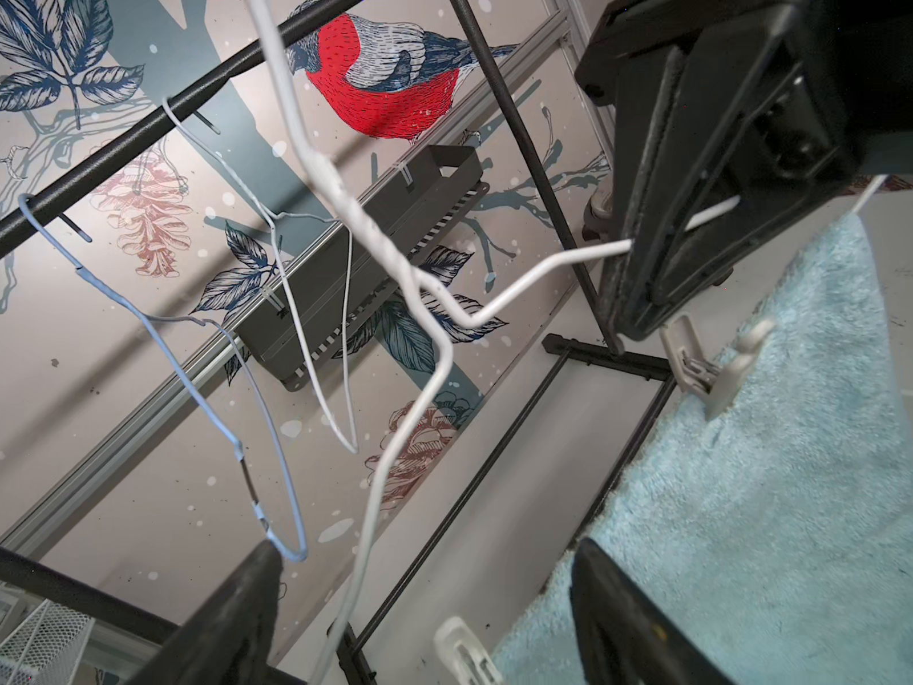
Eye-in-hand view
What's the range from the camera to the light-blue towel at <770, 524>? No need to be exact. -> 8 inches.
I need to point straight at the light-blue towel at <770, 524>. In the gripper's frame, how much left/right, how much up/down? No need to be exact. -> 8 inches to the right, 4 inches down.
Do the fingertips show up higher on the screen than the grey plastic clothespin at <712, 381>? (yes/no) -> No.
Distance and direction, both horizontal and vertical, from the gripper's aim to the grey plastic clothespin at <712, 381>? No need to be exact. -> 5 inches to the right, 0 inches up.
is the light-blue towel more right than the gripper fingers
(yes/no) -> Yes.
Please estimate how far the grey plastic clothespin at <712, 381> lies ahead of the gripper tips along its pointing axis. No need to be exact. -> 3 inches.
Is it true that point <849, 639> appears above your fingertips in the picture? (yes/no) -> No.
